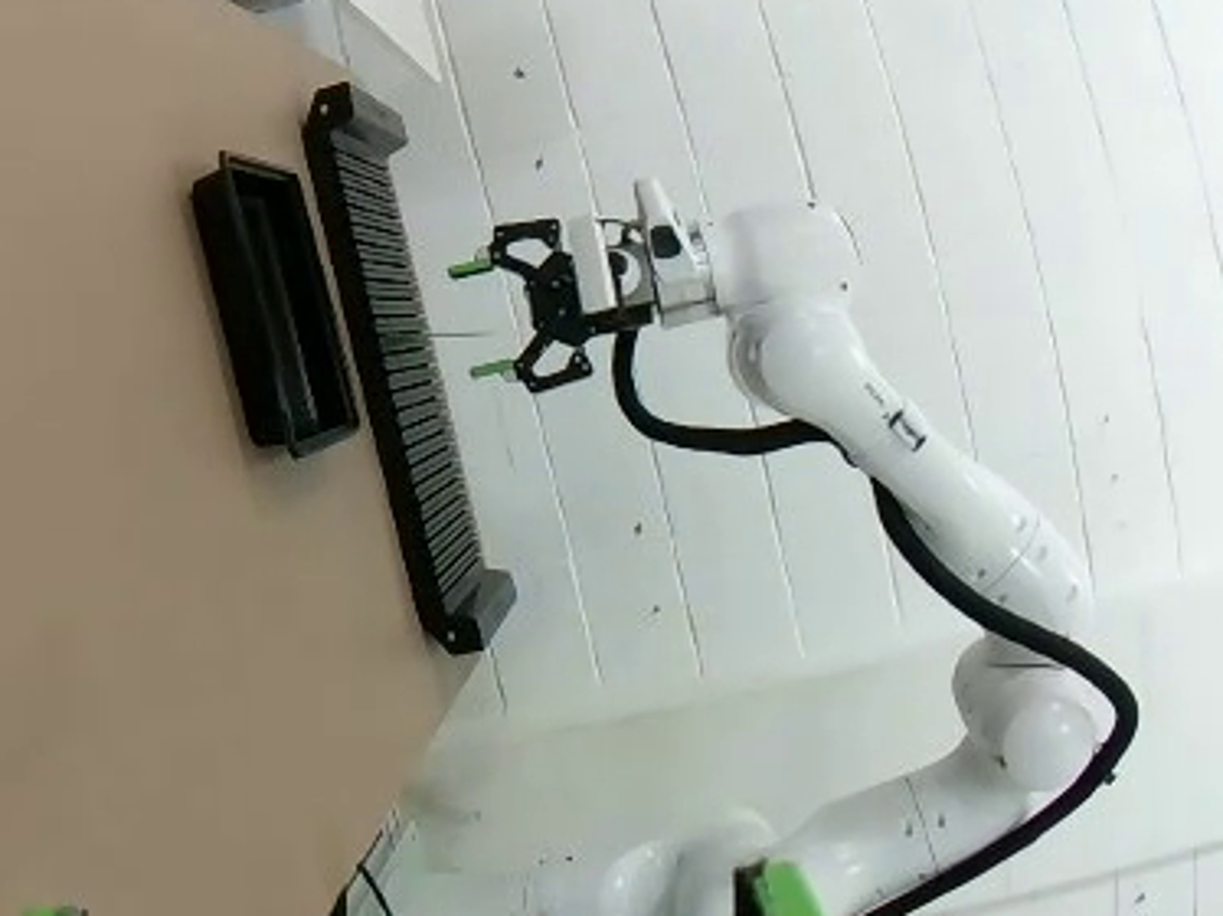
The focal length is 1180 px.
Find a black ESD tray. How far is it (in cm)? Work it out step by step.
Position in the image: (292, 420)
Edge pixels: (239, 158), (310, 450)
Apparent size = √((310 - 239)² + (450 - 158)²) = 301 px
Physical size ≈ 18.8 cm
Depth = focal length · physical size / apparent size = 1180 · 18.8 / 301 = 73.7 cm
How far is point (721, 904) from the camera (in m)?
1.010
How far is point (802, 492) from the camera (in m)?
2.030
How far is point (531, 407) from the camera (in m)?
2.099
